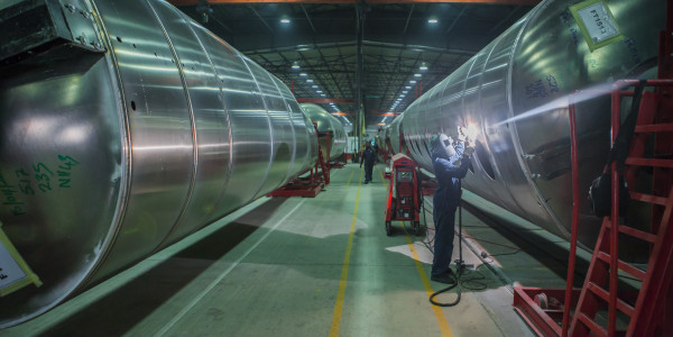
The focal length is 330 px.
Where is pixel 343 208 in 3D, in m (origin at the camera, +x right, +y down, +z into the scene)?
(0.20, 1.07, 8.89)

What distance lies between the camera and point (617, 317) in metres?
3.36

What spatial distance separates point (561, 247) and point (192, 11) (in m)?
15.2

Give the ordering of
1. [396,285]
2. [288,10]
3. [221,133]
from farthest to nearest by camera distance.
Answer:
[288,10]
[396,285]
[221,133]

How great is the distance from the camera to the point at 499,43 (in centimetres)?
394

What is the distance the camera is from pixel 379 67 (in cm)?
2623

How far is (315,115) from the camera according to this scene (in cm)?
1483

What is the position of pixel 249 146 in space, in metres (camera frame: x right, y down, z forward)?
(-1.08, -0.27, 4.11)

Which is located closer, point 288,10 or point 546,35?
point 546,35

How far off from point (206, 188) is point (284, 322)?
1562mm

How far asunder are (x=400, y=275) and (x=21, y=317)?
12.3ft

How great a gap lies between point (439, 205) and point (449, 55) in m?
19.0

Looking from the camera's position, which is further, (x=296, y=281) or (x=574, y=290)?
(x=296, y=281)

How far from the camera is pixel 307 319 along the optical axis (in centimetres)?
343

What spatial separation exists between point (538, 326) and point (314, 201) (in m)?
7.24

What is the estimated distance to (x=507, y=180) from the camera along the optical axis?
3.50 meters

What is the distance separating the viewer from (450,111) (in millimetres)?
5285

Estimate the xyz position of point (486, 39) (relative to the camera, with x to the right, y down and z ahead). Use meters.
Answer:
(7.35, -6.30, 16.27)

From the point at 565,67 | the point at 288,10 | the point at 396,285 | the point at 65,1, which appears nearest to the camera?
the point at 65,1

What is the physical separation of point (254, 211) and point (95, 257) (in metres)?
6.40

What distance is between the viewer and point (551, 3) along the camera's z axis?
296 centimetres

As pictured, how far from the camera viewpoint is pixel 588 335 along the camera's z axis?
2.51 m
